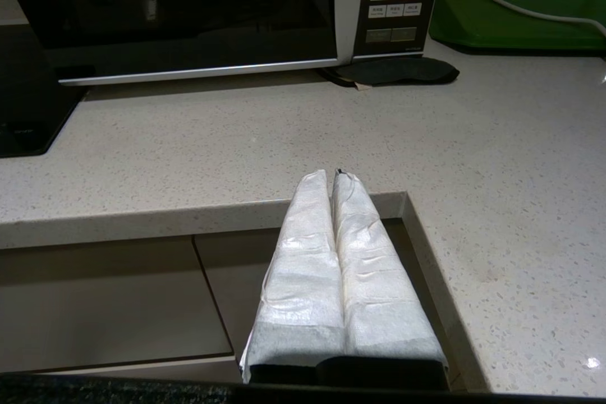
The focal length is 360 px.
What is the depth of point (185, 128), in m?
0.41
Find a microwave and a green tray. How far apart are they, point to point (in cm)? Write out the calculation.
Microwave: at (115, 41), depth ~ 41.7 cm
Green tray: at (472, 23), depth ~ 56.3 cm
Gap across the image ~ 50.2 cm
Depth gap = 56.3 - 41.7 = 14.6 cm
Total distance = sqrt(gap across the image**2 + depth gap**2) = sqrt(50.2**2 + 14.6**2) = 52.3 cm
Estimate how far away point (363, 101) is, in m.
0.45
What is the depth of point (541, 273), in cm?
27.3
